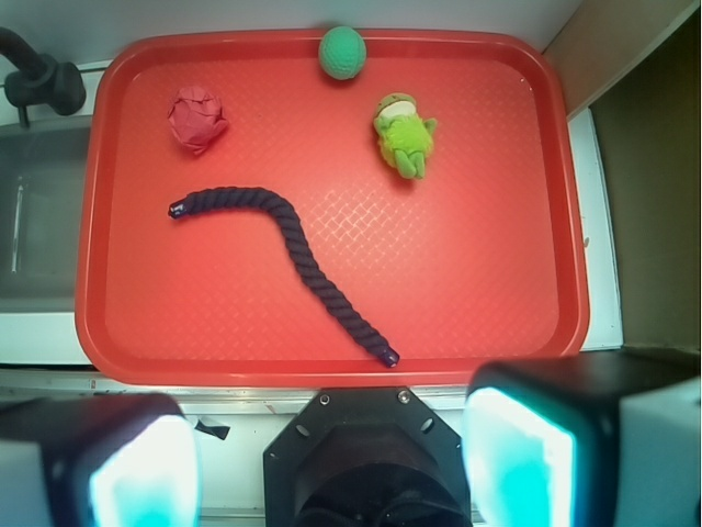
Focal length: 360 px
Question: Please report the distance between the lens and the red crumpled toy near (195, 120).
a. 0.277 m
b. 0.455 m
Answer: a

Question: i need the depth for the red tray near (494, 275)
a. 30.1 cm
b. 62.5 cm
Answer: a

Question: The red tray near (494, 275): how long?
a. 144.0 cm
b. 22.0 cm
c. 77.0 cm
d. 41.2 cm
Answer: d

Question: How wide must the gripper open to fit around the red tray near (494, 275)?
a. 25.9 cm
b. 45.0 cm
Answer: a

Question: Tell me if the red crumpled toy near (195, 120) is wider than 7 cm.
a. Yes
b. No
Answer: b

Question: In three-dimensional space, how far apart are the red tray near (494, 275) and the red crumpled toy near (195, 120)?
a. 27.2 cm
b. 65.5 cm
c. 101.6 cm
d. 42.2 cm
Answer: a

